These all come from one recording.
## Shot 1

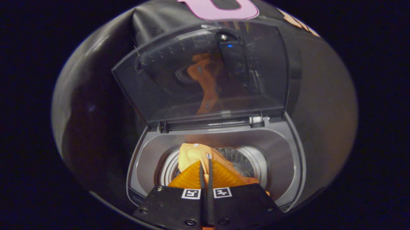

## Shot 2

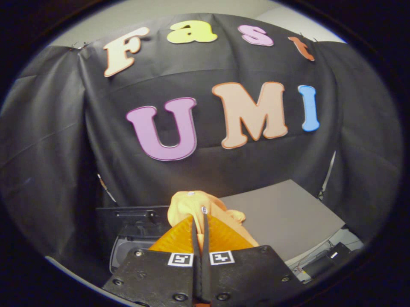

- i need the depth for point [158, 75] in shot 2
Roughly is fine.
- 46 centimeters.
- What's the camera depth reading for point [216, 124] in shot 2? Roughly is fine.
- 57 centimeters.
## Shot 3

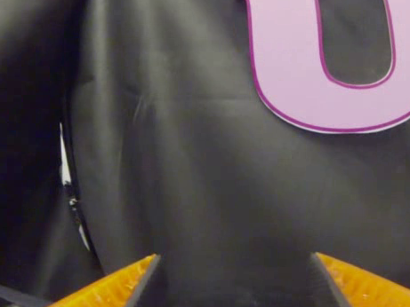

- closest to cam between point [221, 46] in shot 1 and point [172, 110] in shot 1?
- Point [221, 46] in shot 1.
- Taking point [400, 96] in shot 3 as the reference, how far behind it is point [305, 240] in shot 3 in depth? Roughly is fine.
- 6 centimeters.
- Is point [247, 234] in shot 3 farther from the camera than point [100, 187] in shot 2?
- No.
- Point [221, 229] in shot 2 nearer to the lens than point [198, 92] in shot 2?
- Yes.
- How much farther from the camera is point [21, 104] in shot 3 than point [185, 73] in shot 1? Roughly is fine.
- 10 centimeters.
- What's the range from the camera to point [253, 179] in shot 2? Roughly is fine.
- 68 centimeters.
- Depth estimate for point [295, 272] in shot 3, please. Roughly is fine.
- 37 centimeters.
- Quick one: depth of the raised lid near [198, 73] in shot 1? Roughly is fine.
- 17 centimeters.
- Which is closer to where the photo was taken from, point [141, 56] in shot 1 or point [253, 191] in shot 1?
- Point [253, 191] in shot 1.
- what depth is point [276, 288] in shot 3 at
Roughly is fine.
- 38 centimeters.
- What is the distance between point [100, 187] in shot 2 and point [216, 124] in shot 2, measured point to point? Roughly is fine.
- 65 centimeters.
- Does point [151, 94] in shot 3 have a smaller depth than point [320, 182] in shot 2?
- Yes.
